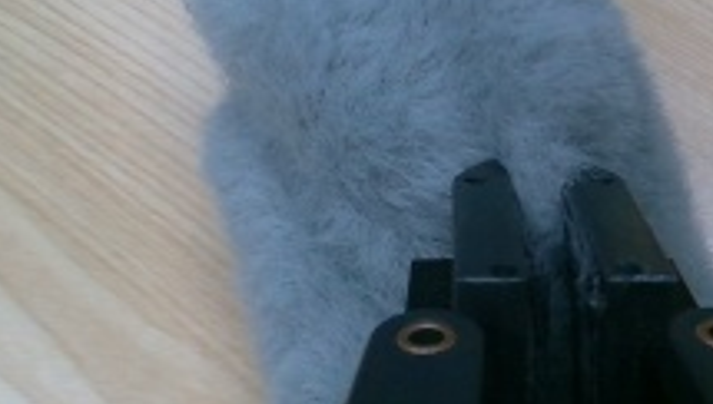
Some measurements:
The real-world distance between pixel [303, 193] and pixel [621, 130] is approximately 0.064 m.
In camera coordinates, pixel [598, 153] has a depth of 0.126 m.
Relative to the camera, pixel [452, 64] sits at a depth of 0.133 m.
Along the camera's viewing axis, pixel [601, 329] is 0.077 m out.
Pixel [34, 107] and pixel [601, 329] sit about 0.155 m from each other.
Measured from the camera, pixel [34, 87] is 0.188 m away.
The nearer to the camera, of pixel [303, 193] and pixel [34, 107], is pixel [303, 193].
